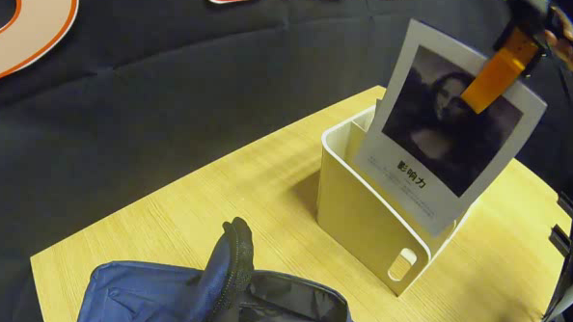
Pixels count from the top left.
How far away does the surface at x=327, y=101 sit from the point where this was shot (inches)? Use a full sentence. The surface at x=327, y=101 appears at a camera distance of 35.1 inches.
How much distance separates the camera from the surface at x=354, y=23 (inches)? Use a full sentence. In camera coordinates, the surface at x=354, y=23 has a depth of 28.4 inches.
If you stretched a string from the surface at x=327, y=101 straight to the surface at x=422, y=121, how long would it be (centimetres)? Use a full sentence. Measured point to point, the surface at x=327, y=101 and the surface at x=422, y=121 are 55.0 centimetres apart.
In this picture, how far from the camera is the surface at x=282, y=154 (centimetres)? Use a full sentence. From the lens, the surface at x=282, y=154 is about 74.8 centimetres away.
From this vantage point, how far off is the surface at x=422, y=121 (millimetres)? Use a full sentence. The depth of the surface at x=422, y=121 is 362 millimetres.
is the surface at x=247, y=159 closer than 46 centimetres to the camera no
